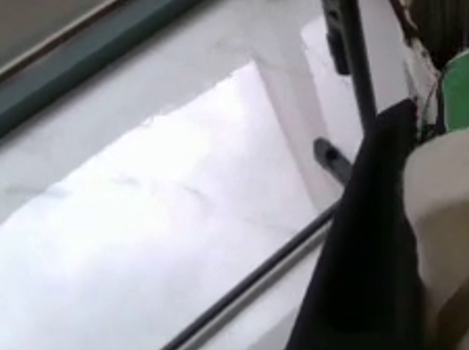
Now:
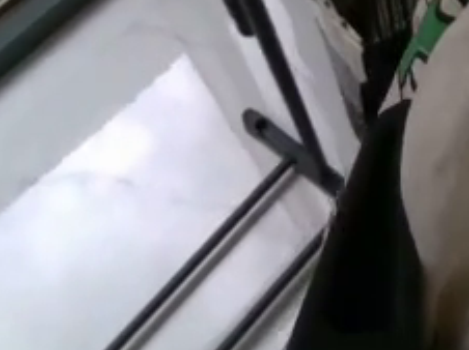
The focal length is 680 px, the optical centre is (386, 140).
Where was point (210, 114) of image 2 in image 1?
[284, 138]
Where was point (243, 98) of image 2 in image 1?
[314, 126]
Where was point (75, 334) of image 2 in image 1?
[130, 333]
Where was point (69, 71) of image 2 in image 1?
[155, 79]
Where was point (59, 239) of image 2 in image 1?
[126, 238]
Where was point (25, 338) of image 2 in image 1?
[83, 330]
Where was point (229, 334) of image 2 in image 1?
out of view
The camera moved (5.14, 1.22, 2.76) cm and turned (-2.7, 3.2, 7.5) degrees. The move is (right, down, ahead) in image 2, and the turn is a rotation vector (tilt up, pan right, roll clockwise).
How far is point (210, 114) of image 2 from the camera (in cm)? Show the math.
In image 1: (284, 138)
Lens distortion: small
Corrected for the turn = (284, 138) rotated by (2.7, -3.2, -7.5) degrees = (243, 122)
Disparity in x = 243 − 210 = 33 px
Pixels from centre = 243 − 386 = -143 px
Depth = (focal length × move right − pixels from centre × move ahead) ÷ disparity = (680 × 5.14 − (-143) × 2.76) ÷ 33 = (3495.2 − (-394.68)) ÷ 33 = 3889.88 ÷ 33 = 117.9 cm
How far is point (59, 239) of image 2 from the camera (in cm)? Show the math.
In image 1: (126, 238)
Lens distortion: small
Corrected for the turn = (126, 238) rotated by (2.7, -3.2, -7.5) degrees = (97, 243)
Disparity in x = 97 − 59 = 38 px
Pixels from centre = 97 − 386 = -289 px
Depth = (focal length × move right − pixels from centre × move ahead) ÷ disparity = (680 × 5.14 − (-289) × 2.76) ÷ 38 = (3495.2 − (-797.64)) ÷ 38 = 4292.84 ÷ 38 = 113.0 cm
